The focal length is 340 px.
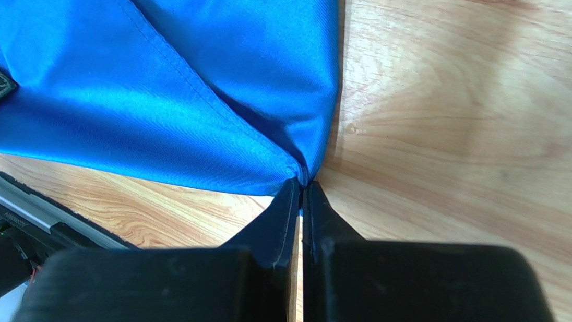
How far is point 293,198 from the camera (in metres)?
0.118

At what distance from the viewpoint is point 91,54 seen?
18.2 cm

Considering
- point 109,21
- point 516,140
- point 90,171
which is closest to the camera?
point 516,140

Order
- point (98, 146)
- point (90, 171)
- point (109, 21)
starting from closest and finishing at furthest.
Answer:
point (109, 21)
point (98, 146)
point (90, 171)

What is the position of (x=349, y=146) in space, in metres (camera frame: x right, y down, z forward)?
(0.027, -0.006, 0.139)

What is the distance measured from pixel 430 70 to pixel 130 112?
15.0cm

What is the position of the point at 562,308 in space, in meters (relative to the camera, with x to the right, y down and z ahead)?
(0.105, 0.056, 0.124)

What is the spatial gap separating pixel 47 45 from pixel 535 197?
9.79 inches

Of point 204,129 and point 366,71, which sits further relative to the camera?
point 204,129

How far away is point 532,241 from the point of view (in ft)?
0.390

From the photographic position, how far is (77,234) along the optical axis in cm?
31.9

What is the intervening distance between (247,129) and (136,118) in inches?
2.74

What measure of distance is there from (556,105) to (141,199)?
0.754ft

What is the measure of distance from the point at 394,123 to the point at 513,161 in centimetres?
4.2

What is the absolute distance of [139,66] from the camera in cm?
17.1

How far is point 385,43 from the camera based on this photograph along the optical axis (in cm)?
11.5

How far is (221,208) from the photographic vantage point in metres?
0.196

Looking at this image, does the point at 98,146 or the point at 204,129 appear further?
the point at 98,146

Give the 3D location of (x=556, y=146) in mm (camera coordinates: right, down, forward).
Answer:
(87, -4, 103)

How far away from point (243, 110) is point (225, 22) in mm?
38

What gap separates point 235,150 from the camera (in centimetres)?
16.2

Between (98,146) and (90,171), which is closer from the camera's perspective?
(98,146)

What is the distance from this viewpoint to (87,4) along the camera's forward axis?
17.1cm
